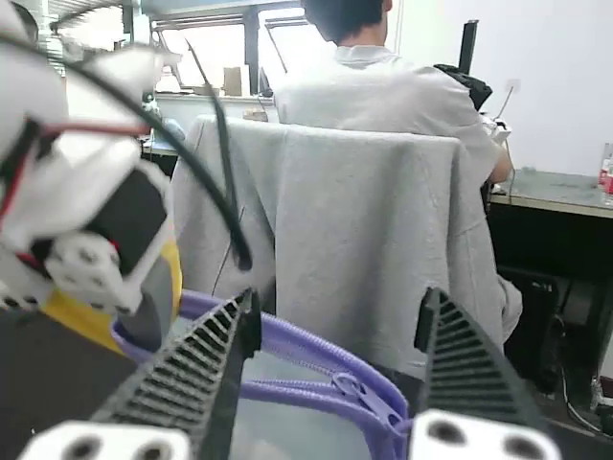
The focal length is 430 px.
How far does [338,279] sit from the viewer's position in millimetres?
596

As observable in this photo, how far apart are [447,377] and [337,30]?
0.78m

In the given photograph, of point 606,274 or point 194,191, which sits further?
point 606,274

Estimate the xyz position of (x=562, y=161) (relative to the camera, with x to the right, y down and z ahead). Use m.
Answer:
(0.964, -0.238, 1.603)

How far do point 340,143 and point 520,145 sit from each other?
1.38 metres

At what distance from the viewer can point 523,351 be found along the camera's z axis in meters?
1.28

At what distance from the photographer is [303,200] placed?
590 millimetres

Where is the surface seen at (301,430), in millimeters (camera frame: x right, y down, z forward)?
(1, 166, 353)

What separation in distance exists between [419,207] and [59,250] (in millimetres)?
483

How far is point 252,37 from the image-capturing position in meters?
2.27

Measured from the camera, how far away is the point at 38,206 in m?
0.12

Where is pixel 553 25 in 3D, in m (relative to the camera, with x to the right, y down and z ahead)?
(0.907, -0.720, 1.560)

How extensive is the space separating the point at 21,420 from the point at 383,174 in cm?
45.5

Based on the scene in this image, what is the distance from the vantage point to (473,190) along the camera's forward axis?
22.60 inches

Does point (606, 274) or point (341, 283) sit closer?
point (341, 283)

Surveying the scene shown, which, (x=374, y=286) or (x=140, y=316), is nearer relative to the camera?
(x=140, y=316)

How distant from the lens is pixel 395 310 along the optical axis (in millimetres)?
597

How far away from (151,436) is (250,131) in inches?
22.64

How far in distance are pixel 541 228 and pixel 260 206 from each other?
39.81 inches

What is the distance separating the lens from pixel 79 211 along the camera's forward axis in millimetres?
127

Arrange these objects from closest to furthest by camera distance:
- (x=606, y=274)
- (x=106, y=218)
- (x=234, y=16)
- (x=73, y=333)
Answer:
1. (x=106, y=218)
2. (x=73, y=333)
3. (x=606, y=274)
4. (x=234, y=16)

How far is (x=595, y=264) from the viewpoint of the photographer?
1253 mm

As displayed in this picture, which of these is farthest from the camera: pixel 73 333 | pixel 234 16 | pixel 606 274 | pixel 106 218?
pixel 234 16
